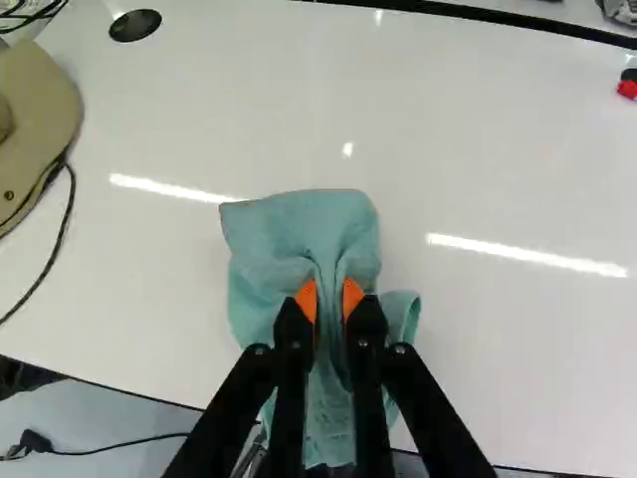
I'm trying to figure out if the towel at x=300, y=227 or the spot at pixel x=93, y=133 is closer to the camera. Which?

towel at x=300, y=227

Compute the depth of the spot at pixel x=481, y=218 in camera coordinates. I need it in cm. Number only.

26

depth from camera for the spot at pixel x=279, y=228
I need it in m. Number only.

0.17

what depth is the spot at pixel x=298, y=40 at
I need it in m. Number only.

0.36

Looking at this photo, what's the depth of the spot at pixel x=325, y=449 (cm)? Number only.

14

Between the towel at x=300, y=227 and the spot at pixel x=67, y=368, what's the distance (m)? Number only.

0.27

